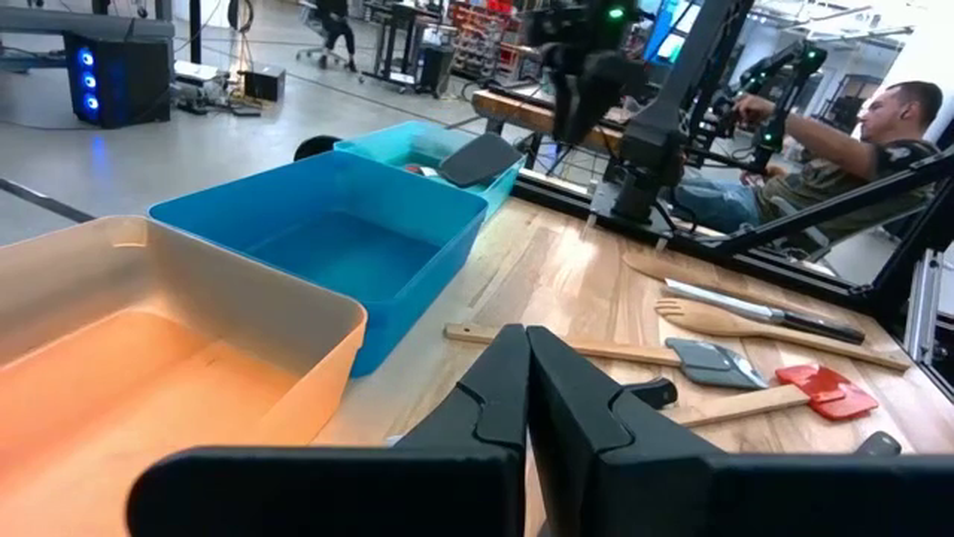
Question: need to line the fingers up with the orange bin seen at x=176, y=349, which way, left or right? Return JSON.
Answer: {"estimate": "left"}

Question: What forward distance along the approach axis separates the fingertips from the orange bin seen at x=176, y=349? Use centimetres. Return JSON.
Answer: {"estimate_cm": 17.5}

